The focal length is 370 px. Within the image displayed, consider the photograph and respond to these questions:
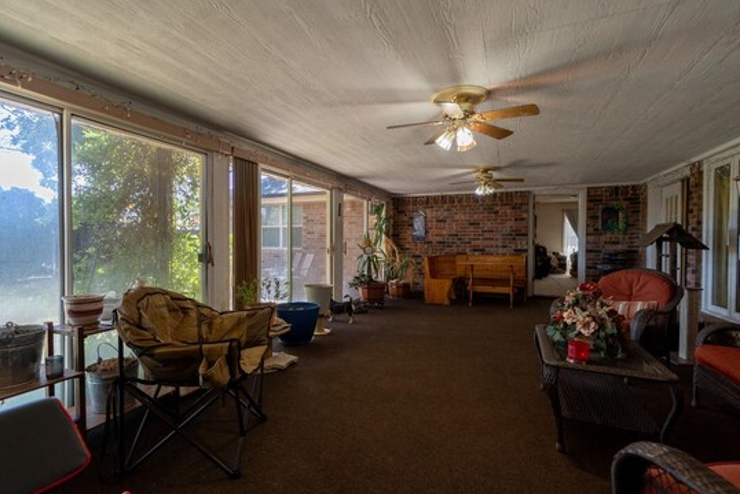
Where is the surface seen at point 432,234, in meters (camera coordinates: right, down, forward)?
(1.35, -0.28, 8.28)

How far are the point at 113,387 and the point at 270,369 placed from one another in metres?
1.46

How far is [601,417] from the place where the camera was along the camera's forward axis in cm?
230

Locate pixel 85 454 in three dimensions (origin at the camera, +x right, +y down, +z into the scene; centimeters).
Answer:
(-60, 44, 76)

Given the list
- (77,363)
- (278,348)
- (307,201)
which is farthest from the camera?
(307,201)

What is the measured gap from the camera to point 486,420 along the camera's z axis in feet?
8.12

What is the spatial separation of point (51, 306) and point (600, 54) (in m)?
3.61

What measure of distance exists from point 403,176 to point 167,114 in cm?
393

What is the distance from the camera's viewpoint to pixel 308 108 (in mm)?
2913

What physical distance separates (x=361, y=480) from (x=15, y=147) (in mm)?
2677

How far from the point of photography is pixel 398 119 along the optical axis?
10.5 ft

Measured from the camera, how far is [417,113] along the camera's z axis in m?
3.05

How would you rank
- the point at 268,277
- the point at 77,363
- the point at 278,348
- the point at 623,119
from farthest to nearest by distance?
the point at 268,277, the point at 278,348, the point at 623,119, the point at 77,363

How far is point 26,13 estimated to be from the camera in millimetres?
1634

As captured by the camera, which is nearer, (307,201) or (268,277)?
(268,277)

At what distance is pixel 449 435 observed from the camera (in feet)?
7.49

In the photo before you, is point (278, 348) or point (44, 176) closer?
point (44, 176)

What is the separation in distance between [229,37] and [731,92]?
3407mm

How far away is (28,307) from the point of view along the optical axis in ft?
6.99

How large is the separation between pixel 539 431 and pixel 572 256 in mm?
8863

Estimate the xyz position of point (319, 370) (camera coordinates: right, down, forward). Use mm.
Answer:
(-459, 1107, 3328)

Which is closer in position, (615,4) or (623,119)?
(615,4)

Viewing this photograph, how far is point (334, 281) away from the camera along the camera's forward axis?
6.20 meters
